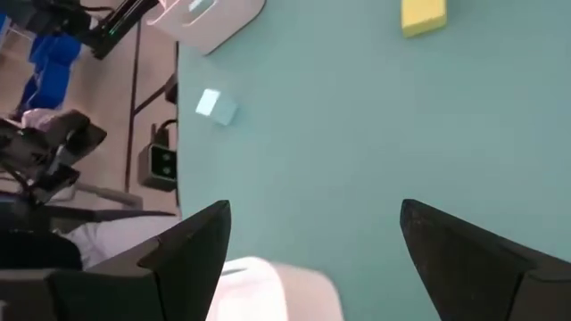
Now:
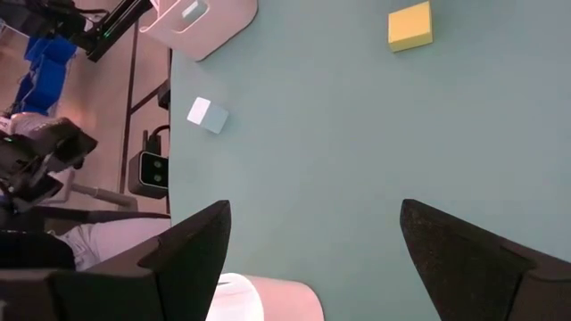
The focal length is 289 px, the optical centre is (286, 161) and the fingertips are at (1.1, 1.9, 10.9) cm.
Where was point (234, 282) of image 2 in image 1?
[251, 268]
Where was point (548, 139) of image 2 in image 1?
out of view
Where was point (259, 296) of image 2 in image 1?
[279, 282]
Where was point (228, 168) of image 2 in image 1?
[238, 159]
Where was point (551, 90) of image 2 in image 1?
out of view
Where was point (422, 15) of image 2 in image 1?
out of view
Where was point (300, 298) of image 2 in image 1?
[317, 286]
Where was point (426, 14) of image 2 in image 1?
out of view
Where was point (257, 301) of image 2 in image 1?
[277, 287]
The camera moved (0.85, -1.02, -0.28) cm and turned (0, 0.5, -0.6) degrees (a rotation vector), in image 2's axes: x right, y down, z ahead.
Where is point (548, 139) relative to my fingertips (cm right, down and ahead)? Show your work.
Same point in image 1: out of view, so can't triangulate
Depth by eye ≈ 16.7 cm
Right of the camera ≈ 15.4 cm
Down from the camera ≈ -1.3 cm
From the fingertips = (right, down, depth) - fingertips = (15.4, -1.3, 16.7) - (1.1, 1.9, 10.9) = (14.3, -3.2, 5.8) cm
Between the fingers? no
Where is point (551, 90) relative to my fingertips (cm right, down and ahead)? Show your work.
Same point in image 1: out of view, so can't triangulate
Depth by eye ≈ 17.3 cm
Right of the camera ≈ 16.1 cm
Down from the camera ≈ -4.3 cm
From the fingertips = (right, down, depth) - fingertips = (16.1, -4.3, 17.3) - (1.1, 1.9, 10.9) = (15.0, -6.2, 6.4) cm
Between the fingers? no
